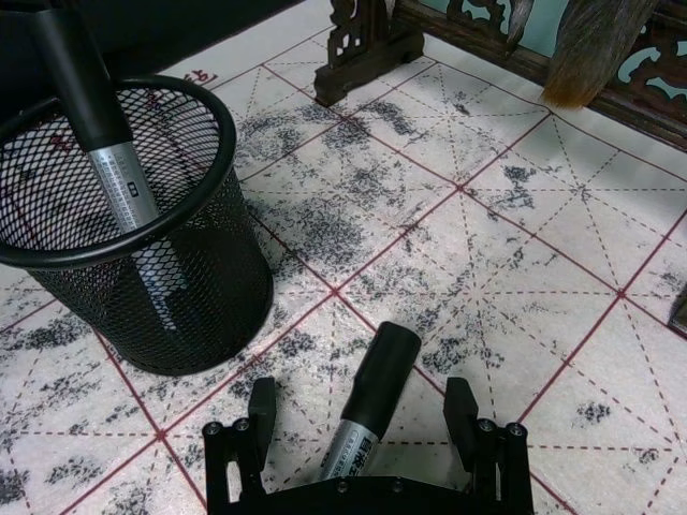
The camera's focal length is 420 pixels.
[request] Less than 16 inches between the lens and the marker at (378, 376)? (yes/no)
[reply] yes
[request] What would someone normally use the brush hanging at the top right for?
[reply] A brush like that is normally used for painting or calligraphy with ink.
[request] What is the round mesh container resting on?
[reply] It is resting on a pale sheet printed with a red grid.
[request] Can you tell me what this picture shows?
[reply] A gripper is positioned at a black-capped marker on a red-gridded sheet with dark smudges, with a black mesh cup holding another marker on the left and brushes hanging from a carved wooden stand at the top right.
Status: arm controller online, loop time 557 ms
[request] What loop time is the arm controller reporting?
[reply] The arm controller reports a loop time of 557 ms.
